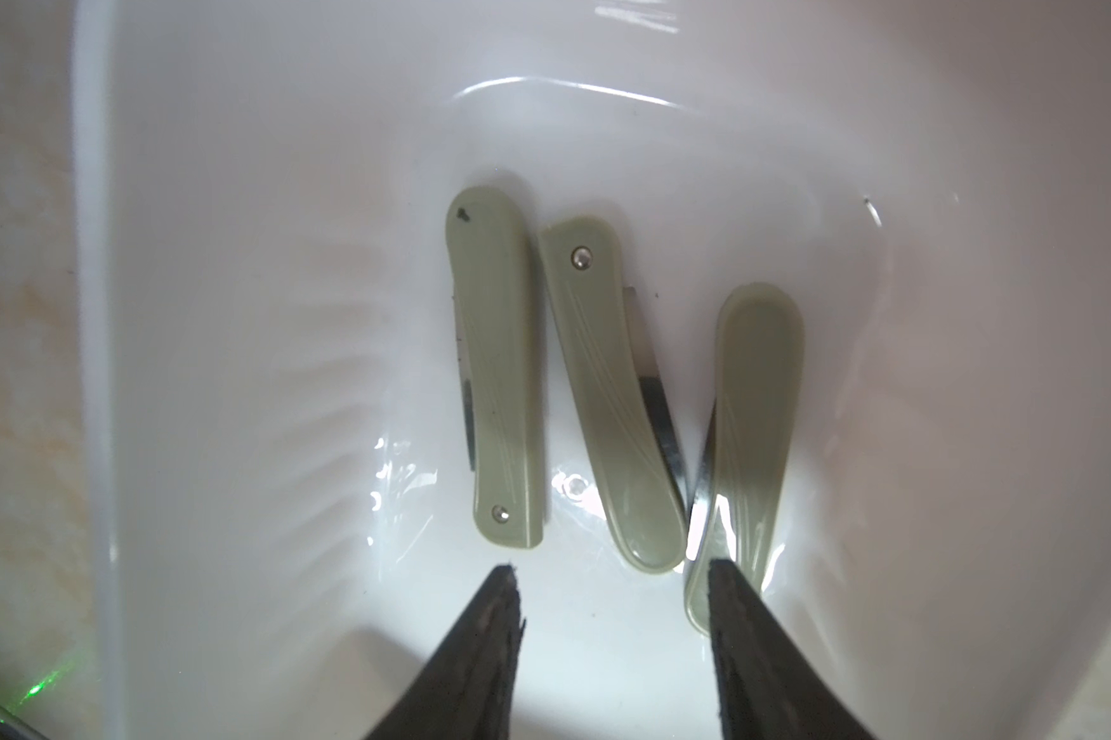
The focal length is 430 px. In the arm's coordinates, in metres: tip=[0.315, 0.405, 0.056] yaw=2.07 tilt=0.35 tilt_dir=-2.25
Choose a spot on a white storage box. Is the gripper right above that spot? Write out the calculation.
White storage box: at (258, 245)
Spot straight below the gripper: (624, 514)
Offset right in the image ≈ -0.075 m
Offset up in the image ≈ 0.073 m
Image right, in the arm's axes = (cos(yaw), sin(yaw)) = (cos(2.07), sin(2.07)) = (-0.479, 0.878)
Image up, in the arm's axes = (-sin(yaw), cos(yaw)) = (-0.878, -0.479)
Move = offset right × image right + offset up × image up = -0.075 × (-0.479, 0.878) + 0.073 × (-0.878, -0.479) = (-0.028, -0.101) m
Target = tip + move = (0.315, 0.405) + (-0.028, -0.101) = (0.287, 0.304) m
Distance to move = √((-0.028)² + (-0.101)²) = 0.105 m
Lined up (within 0.02 m)? 0.105 ≥ 0.02, so no
